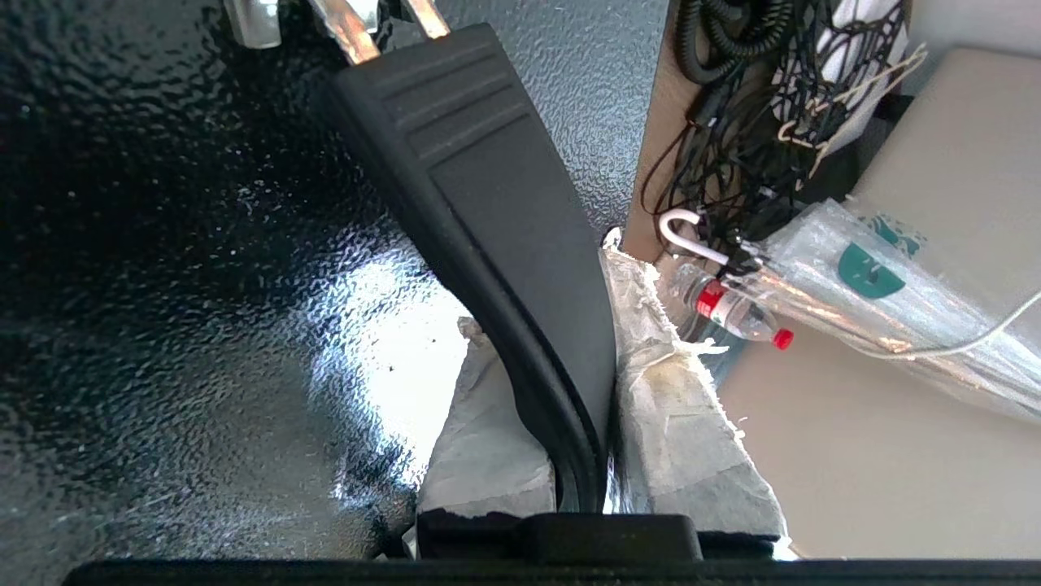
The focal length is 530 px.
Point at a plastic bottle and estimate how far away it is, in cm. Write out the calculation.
Location: (717, 302)
Opposite edges: (674, 275), (788, 346)
Apparent size = sqrt((788 - 674)^2 + (346 - 275)^2) = 134 px
Actual size ≈ 20.9 cm
Depth = focal length * actual size / apparent size = 530 * 20.9 / 134 = 82.7 cm
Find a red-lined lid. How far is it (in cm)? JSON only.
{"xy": [782, 338], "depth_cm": 79.8}
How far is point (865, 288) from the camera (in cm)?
67.8
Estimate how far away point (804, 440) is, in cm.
83.8
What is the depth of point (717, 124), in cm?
73.0
